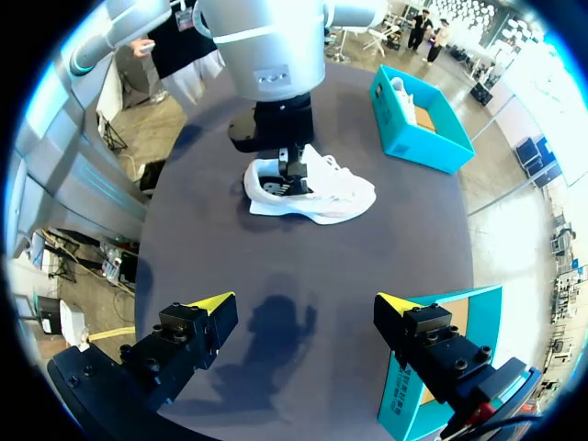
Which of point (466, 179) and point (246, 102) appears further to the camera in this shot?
point (466, 179)

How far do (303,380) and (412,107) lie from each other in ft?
2.739

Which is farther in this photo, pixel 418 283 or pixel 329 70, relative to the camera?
pixel 329 70

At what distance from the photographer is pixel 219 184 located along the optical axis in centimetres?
43.3

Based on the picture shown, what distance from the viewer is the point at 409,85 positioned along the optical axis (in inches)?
21.76

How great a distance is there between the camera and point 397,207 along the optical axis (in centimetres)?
47.1

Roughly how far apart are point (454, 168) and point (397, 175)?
25.7 centimetres

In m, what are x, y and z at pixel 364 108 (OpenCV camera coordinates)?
(0.205, -0.418, 0.579)

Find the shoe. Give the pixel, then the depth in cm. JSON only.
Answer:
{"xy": [334, 197], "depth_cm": 37.0}

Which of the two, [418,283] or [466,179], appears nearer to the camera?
[418,283]

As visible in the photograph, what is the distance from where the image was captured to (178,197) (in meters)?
0.410

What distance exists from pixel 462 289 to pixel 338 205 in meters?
0.476

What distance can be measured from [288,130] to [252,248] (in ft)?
0.879

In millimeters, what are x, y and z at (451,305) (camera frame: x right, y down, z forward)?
(409, 225, 400)

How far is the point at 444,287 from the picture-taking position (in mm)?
421

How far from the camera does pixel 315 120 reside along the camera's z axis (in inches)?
20.76

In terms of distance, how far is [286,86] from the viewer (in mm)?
135

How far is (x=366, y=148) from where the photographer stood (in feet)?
1.698
